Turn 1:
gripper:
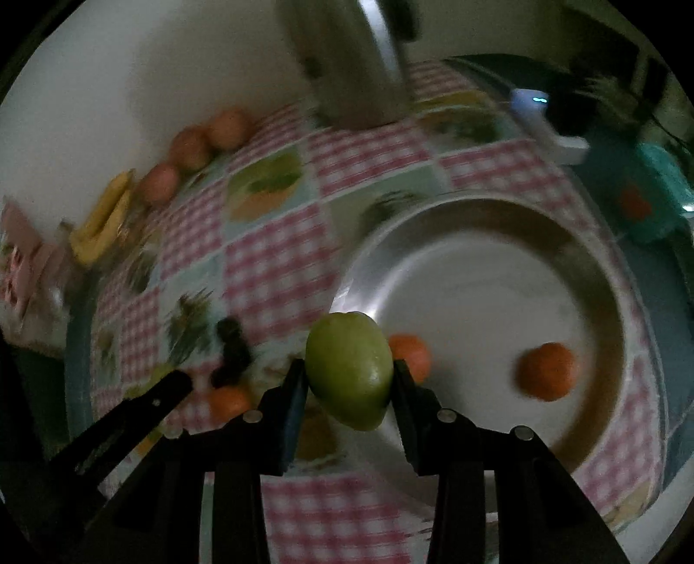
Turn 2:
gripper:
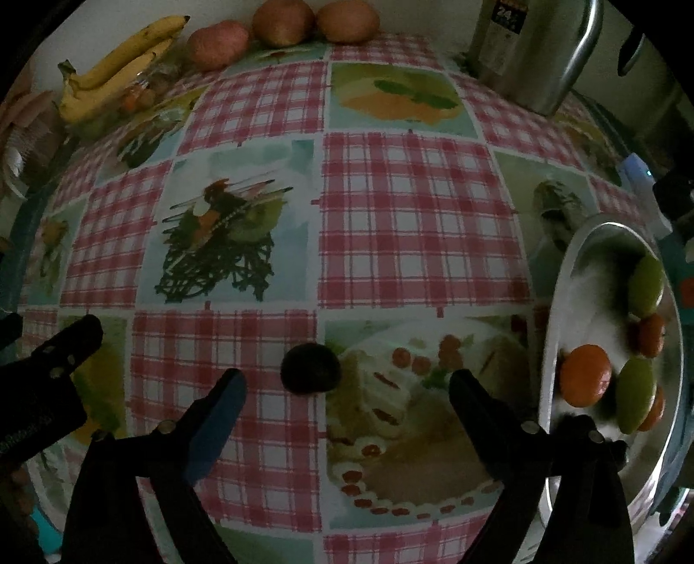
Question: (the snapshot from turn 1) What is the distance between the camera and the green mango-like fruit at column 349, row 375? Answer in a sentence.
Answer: From where the picture was taken, the green mango-like fruit at column 349, row 375 is about 9.8 centimetres away.

